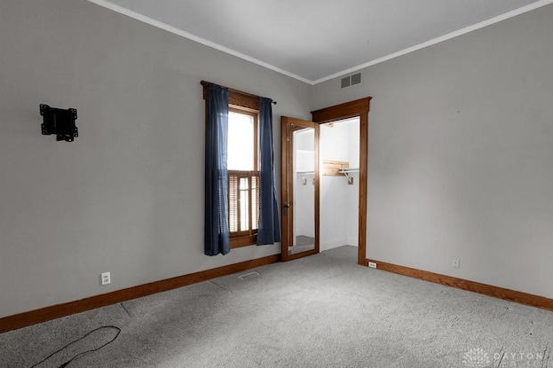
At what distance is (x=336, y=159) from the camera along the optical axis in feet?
18.0

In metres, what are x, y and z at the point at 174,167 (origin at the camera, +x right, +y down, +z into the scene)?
(-1.19, -0.20, 3.21)

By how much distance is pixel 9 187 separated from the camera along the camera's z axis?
227cm

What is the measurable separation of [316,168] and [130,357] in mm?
3528

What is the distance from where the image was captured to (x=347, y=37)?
3.35m

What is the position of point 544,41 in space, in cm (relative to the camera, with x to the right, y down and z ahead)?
(263, -140, 268)

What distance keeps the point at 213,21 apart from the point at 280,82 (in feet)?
5.00

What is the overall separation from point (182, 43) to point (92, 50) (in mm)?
977

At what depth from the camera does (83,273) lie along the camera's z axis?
2.62 metres

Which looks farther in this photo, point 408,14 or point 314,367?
point 408,14

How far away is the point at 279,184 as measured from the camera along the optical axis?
4.30 m

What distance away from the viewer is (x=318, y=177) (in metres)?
4.66

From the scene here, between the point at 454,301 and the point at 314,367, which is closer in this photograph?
the point at 314,367

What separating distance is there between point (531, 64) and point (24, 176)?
4851 millimetres

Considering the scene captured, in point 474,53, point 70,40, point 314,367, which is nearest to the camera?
point 314,367

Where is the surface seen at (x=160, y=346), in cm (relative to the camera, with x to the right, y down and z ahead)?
(-86, 121, 205)

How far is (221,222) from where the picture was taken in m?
3.44

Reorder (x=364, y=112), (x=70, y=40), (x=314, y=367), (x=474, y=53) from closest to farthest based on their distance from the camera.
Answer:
(x=314, y=367) < (x=70, y=40) < (x=474, y=53) < (x=364, y=112)

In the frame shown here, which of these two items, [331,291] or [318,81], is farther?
[318,81]

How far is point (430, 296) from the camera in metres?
2.96

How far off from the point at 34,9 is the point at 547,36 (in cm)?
475

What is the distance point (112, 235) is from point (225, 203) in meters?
1.25

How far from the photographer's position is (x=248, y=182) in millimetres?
3906
